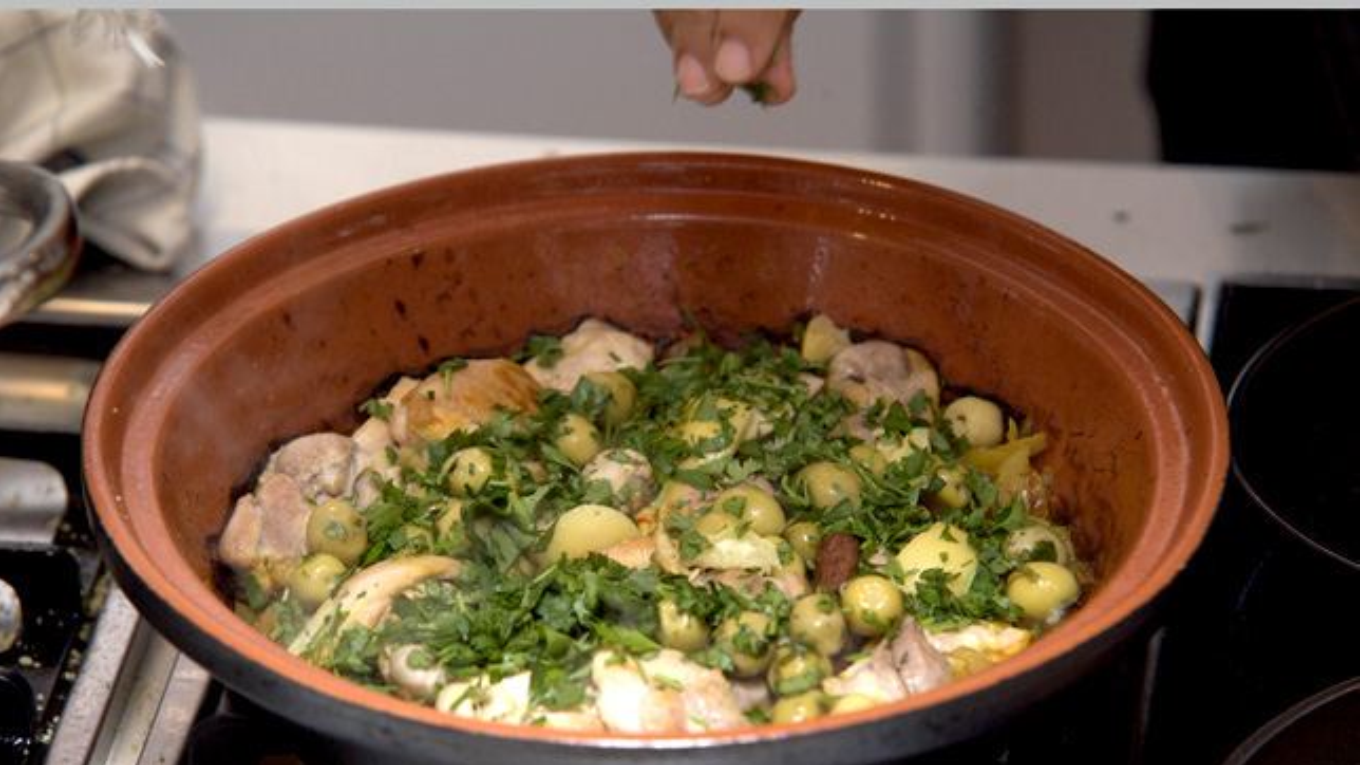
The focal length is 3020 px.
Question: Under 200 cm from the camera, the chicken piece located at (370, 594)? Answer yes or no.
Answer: yes

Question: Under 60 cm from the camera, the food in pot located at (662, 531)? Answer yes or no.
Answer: no

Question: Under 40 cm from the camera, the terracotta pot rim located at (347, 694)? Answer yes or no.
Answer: no

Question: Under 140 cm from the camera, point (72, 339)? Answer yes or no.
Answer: yes

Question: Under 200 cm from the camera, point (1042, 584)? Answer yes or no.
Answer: yes

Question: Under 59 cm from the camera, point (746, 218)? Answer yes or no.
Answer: no

